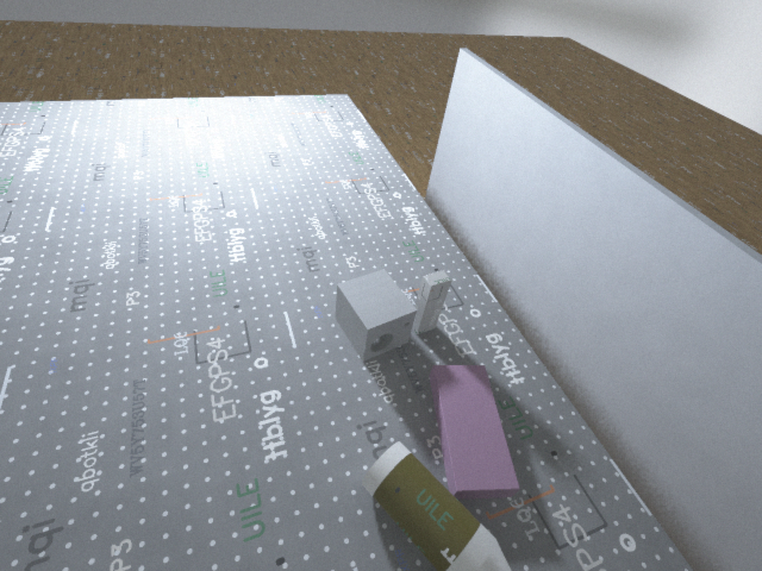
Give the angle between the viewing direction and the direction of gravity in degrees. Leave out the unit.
44
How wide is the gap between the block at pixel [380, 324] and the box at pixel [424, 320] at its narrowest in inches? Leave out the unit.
0.6
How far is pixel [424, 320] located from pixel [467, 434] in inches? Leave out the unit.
5.9
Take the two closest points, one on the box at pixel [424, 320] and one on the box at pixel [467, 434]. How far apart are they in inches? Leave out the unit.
2.4
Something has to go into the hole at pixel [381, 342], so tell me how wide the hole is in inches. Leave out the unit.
1.3
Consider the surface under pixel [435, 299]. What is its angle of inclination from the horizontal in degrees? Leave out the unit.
90
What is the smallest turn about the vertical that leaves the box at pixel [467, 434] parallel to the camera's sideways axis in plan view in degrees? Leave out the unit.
86
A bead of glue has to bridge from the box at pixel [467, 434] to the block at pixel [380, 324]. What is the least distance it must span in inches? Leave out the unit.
2.1
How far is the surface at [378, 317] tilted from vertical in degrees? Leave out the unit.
90
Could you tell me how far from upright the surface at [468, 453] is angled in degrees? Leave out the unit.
90
